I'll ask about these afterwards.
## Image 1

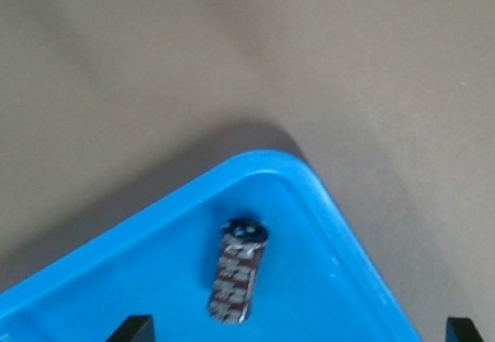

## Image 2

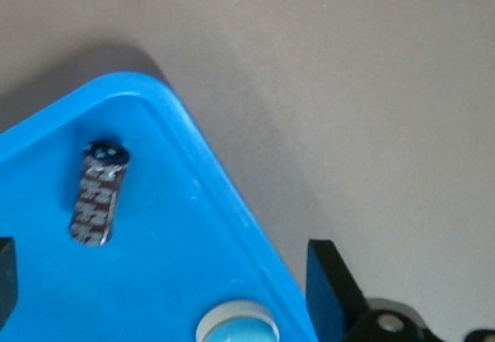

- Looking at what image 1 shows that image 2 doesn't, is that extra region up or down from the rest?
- Up
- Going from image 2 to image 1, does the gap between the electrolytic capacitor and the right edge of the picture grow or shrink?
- Shrink
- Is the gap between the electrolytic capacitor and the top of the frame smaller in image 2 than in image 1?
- Yes
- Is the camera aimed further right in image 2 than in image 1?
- Yes
